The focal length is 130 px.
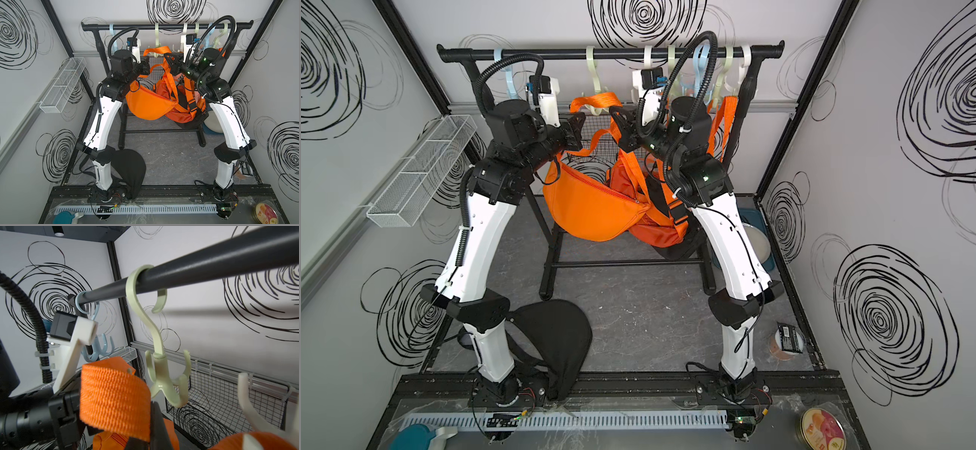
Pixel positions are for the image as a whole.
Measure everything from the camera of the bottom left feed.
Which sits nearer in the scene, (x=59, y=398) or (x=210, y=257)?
(x=210, y=257)

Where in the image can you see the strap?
(112,398)

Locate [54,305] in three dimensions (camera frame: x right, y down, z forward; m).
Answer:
(-0.412, -0.132, 0.537)

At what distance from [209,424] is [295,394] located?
14.89 inches

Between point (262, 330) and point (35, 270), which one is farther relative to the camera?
point (35, 270)

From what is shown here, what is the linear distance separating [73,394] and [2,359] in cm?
9.0

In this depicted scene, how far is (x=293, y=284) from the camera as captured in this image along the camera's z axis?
26.3 centimetres

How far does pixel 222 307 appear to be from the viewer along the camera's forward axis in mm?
375

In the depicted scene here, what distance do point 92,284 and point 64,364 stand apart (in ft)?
1.92

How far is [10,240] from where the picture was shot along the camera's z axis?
43.5 cm

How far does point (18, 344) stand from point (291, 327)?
0.85m

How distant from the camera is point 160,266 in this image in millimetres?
98

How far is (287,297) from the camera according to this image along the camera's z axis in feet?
0.90

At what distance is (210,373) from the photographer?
0.43m

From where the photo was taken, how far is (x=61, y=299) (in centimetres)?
55.1

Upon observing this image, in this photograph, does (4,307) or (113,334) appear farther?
(113,334)

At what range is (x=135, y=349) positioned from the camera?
2.370ft

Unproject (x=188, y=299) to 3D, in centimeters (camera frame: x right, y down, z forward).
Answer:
(13.9, -12.8, 44.6)

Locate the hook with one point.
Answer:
(162,381)
